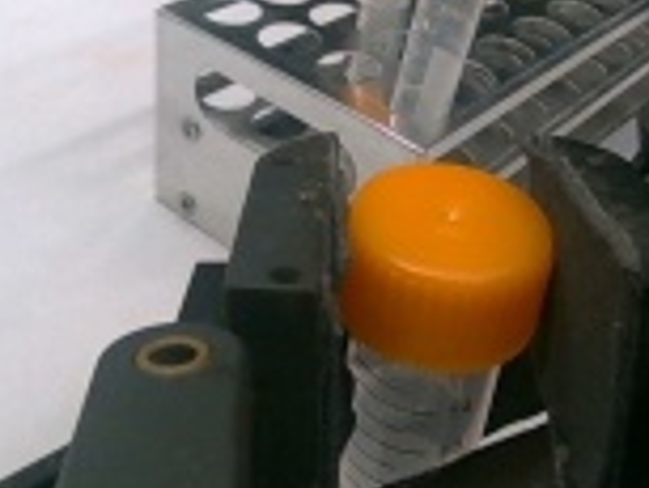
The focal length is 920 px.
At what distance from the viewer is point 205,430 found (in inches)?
2.48

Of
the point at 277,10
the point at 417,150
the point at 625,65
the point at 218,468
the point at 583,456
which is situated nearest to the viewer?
the point at 218,468

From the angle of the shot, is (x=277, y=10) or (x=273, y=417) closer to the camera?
(x=273, y=417)

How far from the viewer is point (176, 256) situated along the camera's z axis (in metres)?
0.301

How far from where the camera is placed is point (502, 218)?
0.323 feet

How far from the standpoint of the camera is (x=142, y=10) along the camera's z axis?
43.3cm

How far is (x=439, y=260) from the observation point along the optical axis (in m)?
0.090

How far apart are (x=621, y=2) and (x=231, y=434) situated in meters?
0.298

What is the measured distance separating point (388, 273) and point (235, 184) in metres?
0.204

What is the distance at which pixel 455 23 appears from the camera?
0.744 ft

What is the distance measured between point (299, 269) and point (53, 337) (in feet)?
0.676

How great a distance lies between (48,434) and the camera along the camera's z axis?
0.793 feet

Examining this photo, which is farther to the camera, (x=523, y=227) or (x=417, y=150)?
(x=417, y=150)

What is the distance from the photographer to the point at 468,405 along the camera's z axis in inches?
3.85

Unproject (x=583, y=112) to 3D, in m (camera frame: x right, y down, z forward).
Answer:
(0.092, -0.047, 0.322)

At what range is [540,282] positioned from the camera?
93mm

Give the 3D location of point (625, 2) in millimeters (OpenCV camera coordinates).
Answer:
(107, -86, 321)

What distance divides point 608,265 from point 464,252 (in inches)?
0.64

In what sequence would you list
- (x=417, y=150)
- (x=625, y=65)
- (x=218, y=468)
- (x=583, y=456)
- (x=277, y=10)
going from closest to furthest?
(x=218, y=468) < (x=583, y=456) < (x=417, y=150) < (x=277, y=10) < (x=625, y=65)

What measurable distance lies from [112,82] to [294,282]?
1.061 feet

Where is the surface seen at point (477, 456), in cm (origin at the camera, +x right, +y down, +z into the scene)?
(1.7, 2.3, 10.1)

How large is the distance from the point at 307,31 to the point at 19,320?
121 millimetres

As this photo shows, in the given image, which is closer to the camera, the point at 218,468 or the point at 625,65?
the point at 218,468
